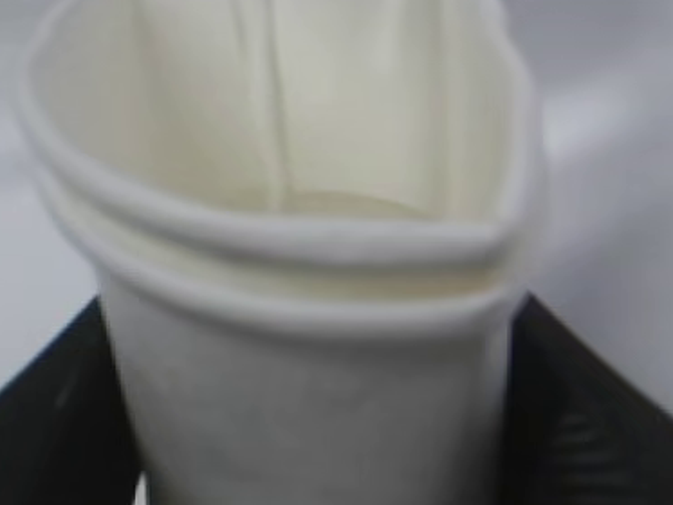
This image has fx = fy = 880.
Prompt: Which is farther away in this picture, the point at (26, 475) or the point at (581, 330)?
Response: The point at (581, 330)

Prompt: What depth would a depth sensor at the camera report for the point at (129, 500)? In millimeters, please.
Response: 111 mm

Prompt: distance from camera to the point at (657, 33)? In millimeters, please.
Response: 294 mm

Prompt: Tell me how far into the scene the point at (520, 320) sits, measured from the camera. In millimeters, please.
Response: 106 mm

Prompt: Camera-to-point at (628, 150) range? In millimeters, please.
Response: 259 mm

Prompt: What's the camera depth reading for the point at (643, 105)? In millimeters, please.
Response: 271 mm

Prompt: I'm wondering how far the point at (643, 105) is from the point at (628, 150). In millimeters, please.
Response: 22 mm

